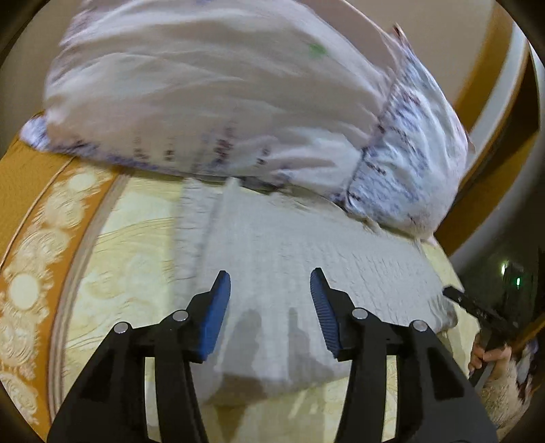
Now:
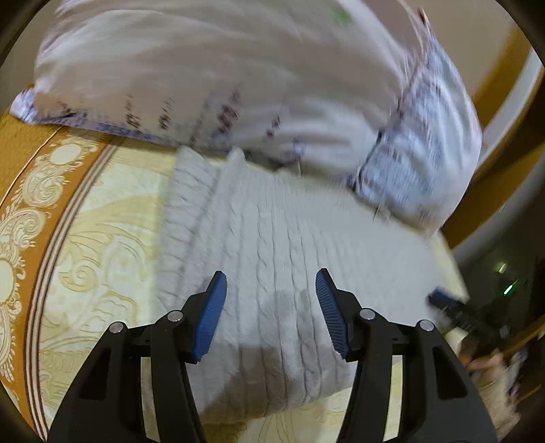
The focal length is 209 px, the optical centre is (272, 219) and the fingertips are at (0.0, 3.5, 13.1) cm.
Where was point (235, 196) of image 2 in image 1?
[235, 216]
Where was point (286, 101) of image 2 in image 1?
[274, 131]
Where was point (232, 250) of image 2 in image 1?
[233, 261]
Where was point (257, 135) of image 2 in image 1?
[250, 163]
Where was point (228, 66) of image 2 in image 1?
[221, 105]
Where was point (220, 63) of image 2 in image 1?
[213, 102]
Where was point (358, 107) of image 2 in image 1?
[339, 130]
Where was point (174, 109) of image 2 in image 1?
[177, 144]
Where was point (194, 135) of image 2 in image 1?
[196, 166]
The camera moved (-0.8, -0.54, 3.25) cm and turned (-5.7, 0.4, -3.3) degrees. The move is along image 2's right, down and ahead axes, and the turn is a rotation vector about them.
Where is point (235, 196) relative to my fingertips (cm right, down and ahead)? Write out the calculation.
Same point in image 1: (235, 216)
Lens distortion: small
With the camera's turn undone = (235, 216) rotated by (5.7, -0.4, 3.3) degrees = (234, 193)
Parallax in y = 193 - 196 = -3 px, too small to triangulate
Estimated depth ≈ 19.1 cm
Right of the camera = (x - centre x) * depth / focal length = (235 - 272) * 19.1 / 209 = -3.4 cm
Down from the camera = (y - centre y) * depth / focal length = (196 - 219) * 19.1 / 209 = -2.1 cm
From the fingertips = (right, down, depth) - fingertips = (-3.4, -2.1, 19.1) - (0.0, 3.5, 13.1) = (-3.4, -5.6, 6.0) cm
Would the fingertips close on that exact spot? no
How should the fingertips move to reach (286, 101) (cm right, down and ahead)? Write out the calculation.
Same point in image 1: (274, 131)
Lens distortion: too large to triangulate
Estimated depth ≈ 19.6 cm
Right of the camera ≈ 1.5 cm
Down from the camera ≈ -12.6 cm
From the fingertips = (right, down, depth) - fingertips = (1.5, -12.6, 19.6) - (0.0, 3.5, 13.1) = (1.5, -16.1, 6.5) cm
Would the fingertips close on that exact spot? no
